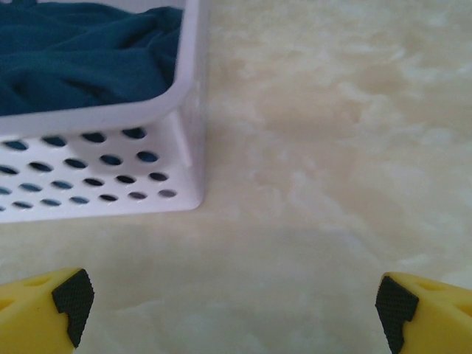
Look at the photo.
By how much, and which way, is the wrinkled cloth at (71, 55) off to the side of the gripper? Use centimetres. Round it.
9 centimetres left
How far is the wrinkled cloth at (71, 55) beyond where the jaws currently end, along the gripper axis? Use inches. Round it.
about 4 inches
